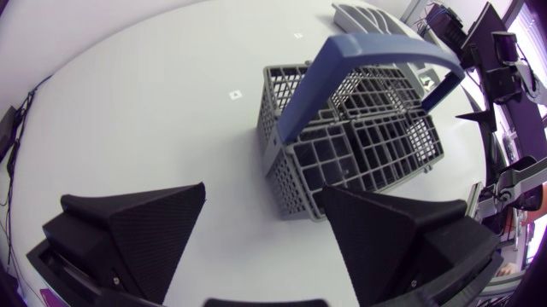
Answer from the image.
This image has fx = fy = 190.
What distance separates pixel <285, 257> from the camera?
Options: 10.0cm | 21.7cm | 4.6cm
21.7cm
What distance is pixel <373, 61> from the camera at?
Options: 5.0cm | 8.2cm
8.2cm
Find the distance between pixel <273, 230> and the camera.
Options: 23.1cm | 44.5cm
23.1cm
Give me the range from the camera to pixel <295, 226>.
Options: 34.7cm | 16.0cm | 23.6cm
23.6cm
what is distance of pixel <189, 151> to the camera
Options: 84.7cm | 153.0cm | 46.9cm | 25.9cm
25.9cm
